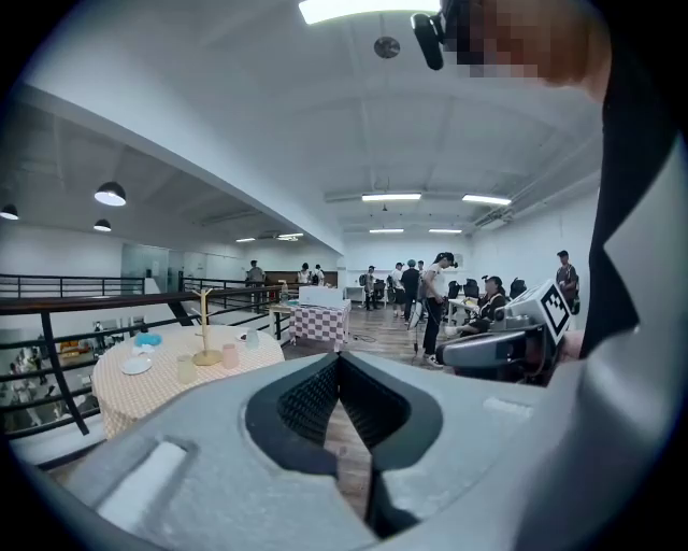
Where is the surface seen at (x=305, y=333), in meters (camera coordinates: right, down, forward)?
(-0.423, 0.750, 1.942)

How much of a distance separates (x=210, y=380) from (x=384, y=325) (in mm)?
3875

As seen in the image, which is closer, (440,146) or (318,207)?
(440,146)

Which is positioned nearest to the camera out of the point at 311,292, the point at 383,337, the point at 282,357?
the point at 282,357

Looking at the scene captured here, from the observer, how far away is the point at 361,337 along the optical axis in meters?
3.081

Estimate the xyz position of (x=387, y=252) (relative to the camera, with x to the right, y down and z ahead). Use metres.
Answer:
(1.755, -0.764, 5.820)

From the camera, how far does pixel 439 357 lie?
0.157m

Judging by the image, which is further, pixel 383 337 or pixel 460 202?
pixel 460 202

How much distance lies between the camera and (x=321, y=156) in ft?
9.882

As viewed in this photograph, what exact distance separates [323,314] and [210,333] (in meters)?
1.207

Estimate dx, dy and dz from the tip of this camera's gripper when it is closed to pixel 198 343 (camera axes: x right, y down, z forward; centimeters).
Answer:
(-83.4, 36.1, 61.9)

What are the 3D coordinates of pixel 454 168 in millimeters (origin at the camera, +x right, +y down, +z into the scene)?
(2684, -2460, 2965)

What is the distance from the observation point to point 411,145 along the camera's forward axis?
8.423 ft

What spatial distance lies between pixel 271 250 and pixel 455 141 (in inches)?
251.00

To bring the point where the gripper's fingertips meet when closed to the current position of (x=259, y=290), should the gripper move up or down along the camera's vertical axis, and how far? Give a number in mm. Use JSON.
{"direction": "down", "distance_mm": 181}

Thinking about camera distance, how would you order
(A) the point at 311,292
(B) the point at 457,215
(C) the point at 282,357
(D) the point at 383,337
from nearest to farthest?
1. (C) the point at 282,357
2. (A) the point at 311,292
3. (D) the point at 383,337
4. (B) the point at 457,215

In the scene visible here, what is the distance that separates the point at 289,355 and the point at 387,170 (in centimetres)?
425.8

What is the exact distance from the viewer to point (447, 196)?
3880 millimetres

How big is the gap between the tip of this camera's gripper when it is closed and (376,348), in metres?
2.820

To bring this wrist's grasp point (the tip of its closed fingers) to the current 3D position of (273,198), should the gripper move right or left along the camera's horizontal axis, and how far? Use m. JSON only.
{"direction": "left", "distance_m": 1.027}

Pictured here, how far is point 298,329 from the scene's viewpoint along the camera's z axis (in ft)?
6.431

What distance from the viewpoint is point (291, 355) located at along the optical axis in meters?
2.148

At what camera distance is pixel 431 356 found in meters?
2.039

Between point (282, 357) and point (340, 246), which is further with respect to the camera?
point (340, 246)

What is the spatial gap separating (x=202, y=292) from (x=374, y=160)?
150.63 inches

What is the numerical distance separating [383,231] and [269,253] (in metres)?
4.442

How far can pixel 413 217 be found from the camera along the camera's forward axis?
18.431 feet
